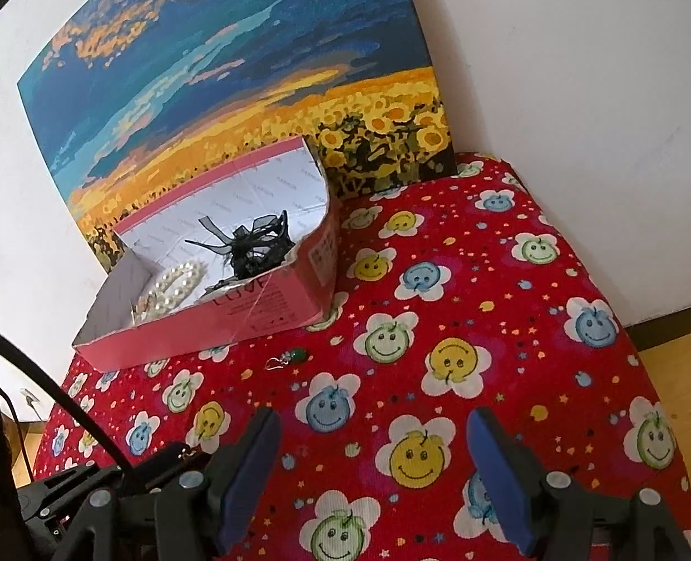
what is distance of the surface at (291, 404) to the camera
(Unit: metres) A rough figure will do. 0.19 meters
Which is further off, the surface at (403, 373) or the surface at (636, 314)? the surface at (636, 314)
Tell me the distance from the viewpoint to the surface at (505, 298). (Unit: metres) A rough figure will do. 0.19 meters
Tell me how far into the scene the surface at (228, 132) sits, measured from the camera. (Unit: metres) A rough figure will do. 0.32 meters
Would you say the surface at (367, 346) is behind the surface at (632, 319), depth-wise, from the camera's view? no
Can you measure the surface at (403, 373) to the surface at (367, 346) in metres? A rough figure will do. 0.03 meters
Compute the norm of the vector from the surface at (632, 319) to the surface at (505, 298). (Unit: metres) A rough figure will do. 0.54 meters
